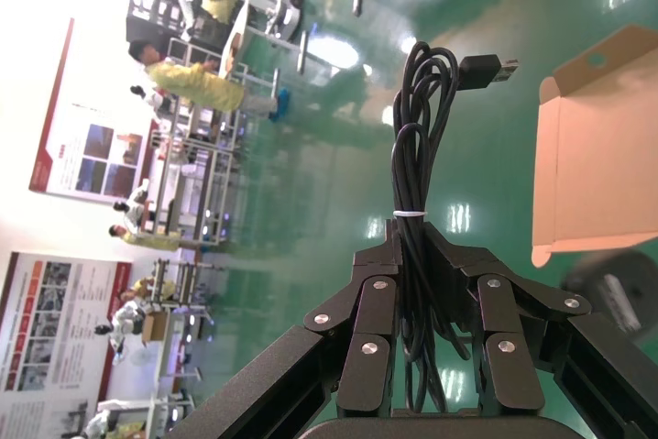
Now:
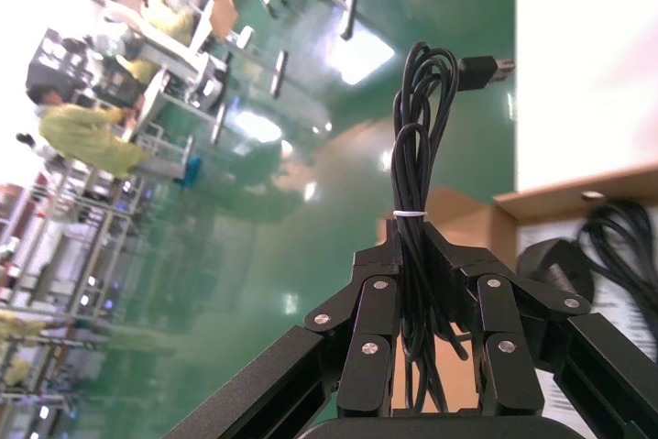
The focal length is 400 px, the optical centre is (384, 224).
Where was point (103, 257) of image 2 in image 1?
[214, 192]
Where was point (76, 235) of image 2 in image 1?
[189, 174]
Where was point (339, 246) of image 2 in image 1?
hidden
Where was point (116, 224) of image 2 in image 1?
[221, 162]
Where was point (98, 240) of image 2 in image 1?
[209, 177]
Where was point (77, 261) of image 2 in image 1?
[193, 197]
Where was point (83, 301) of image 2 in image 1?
[204, 231]
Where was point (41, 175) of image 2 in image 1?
[154, 122]
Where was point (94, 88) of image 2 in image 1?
[187, 31]
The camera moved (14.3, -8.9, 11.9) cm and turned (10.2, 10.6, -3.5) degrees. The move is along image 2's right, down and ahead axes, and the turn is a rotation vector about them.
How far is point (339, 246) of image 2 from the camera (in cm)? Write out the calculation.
Match in image 1: hidden, so can't triangulate
Depth by eye ≈ 206.9 cm
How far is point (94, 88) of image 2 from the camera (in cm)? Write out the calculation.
Match in image 1: (187, 31)
Lens distortion: small
With the camera's turn undone = (187, 31) rotated by (-10.2, -10.6, 3.5) degrees = (115, 83)
Parallax in x = 115 - 94 = 21 px
Pixels from centre = 115 - 384 = -269 px
Depth = (focal length * move right - pixels from centre * move ahead) / parallax = (400 * 14.3 - (-269) * 11.9) / 21 = (5720 - (-3201.1)) / 21 = 8921.1 / 21 = 424.8 cm
